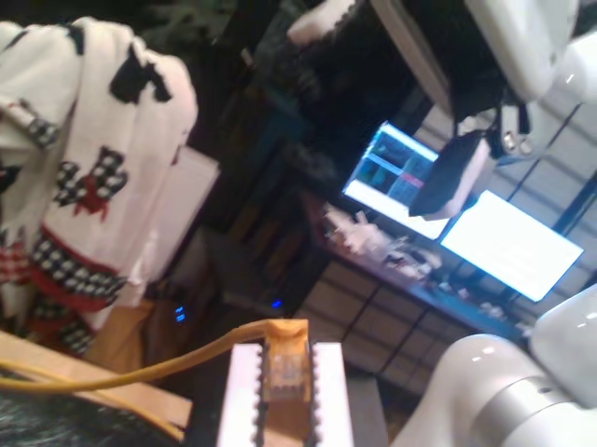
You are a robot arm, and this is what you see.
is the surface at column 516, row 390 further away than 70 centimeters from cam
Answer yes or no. no
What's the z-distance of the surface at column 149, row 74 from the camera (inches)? Estimated at 40.9 inches.
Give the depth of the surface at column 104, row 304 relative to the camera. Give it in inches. It's roughly 49.0 inches from the lens.
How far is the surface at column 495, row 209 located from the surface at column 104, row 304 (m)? The distance is about 1.984 meters.
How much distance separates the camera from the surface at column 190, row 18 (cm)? Roughly 270.3 centimeters.
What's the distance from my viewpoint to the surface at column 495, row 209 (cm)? I'd say 268.4 centimeters.
